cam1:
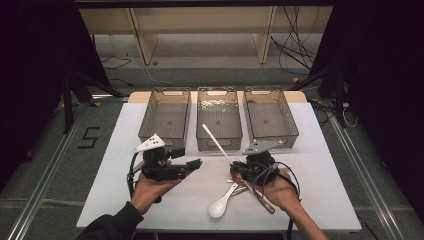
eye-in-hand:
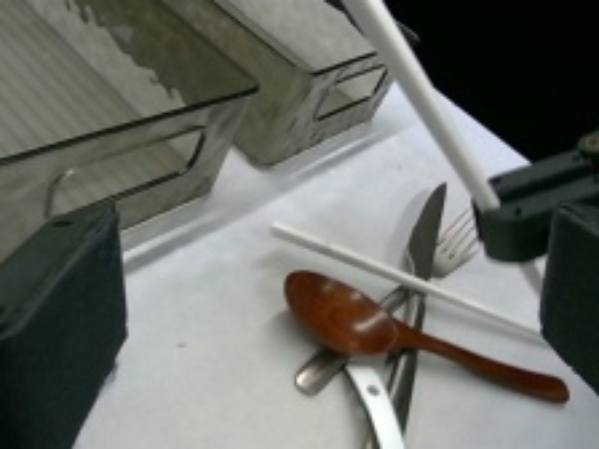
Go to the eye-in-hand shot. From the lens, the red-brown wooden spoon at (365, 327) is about 29 cm away.
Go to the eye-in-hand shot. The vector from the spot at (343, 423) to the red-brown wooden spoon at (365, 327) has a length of 5 cm.
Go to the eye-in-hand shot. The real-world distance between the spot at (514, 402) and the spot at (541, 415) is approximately 2 cm.
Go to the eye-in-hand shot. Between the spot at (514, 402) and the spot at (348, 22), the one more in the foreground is the spot at (514, 402).
